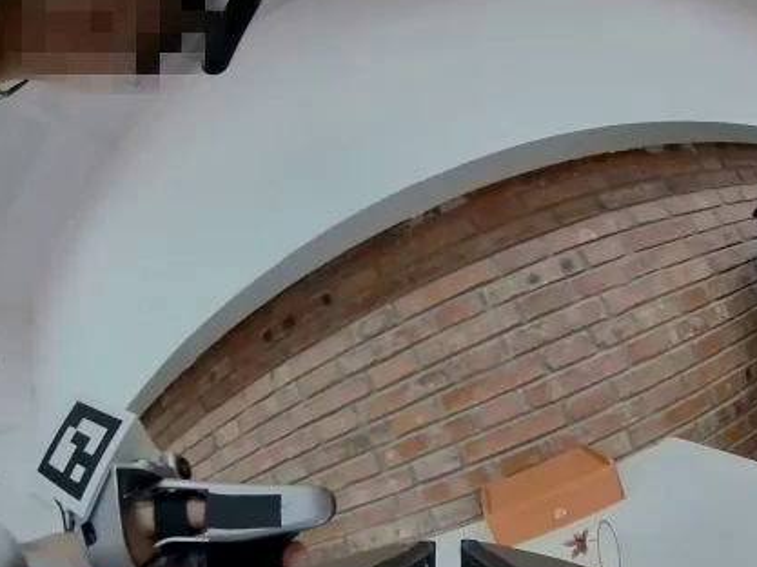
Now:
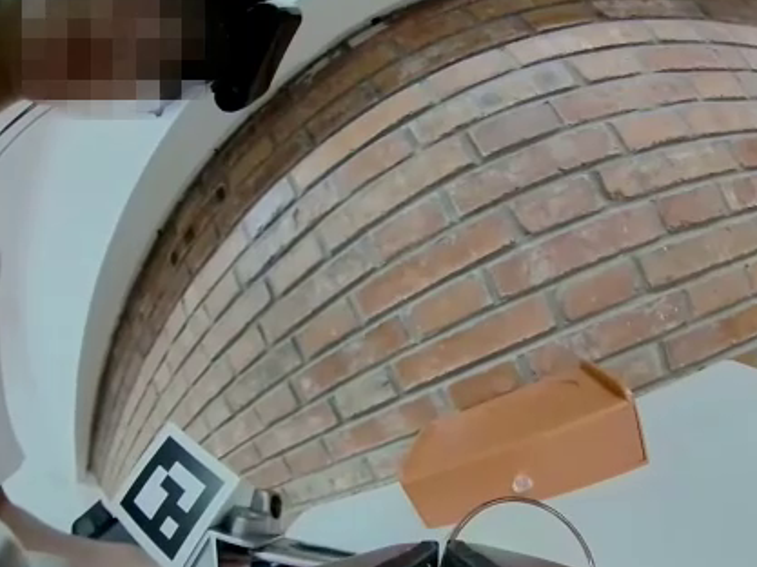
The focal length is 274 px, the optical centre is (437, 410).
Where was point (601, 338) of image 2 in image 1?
[592, 430]
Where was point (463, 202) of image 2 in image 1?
[514, 348]
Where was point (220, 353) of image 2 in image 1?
[308, 423]
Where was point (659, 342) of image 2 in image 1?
[627, 430]
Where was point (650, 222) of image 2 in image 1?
[622, 359]
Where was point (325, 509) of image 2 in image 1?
hidden
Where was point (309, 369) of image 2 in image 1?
[395, 445]
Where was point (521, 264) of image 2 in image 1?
[546, 387]
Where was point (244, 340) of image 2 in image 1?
[337, 417]
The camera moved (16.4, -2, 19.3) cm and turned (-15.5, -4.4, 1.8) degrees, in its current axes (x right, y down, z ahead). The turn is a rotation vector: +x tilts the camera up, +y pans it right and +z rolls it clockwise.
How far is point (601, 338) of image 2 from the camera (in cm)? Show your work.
In image 1: (592, 430)
Lens distortion: too large to triangulate
Depth by eye: about 32.0 cm
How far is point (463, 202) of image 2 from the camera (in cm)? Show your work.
In image 1: (514, 348)
Lens distortion: too large to triangulate
Depth by eye: about 29.8 cm
